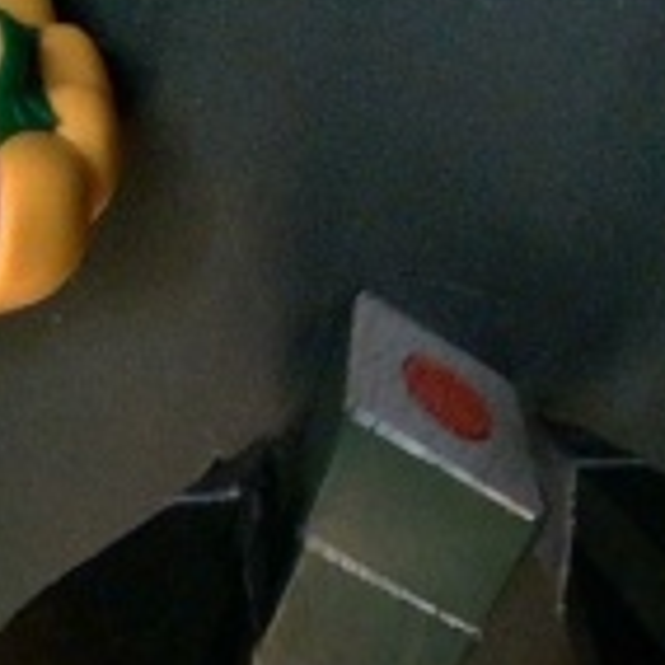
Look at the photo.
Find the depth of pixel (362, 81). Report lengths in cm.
13.8 cm.
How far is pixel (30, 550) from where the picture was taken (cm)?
18.2 cm.
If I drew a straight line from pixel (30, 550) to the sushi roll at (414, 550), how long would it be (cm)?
11.0 cm.
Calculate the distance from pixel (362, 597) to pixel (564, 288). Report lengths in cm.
6.3 cm.
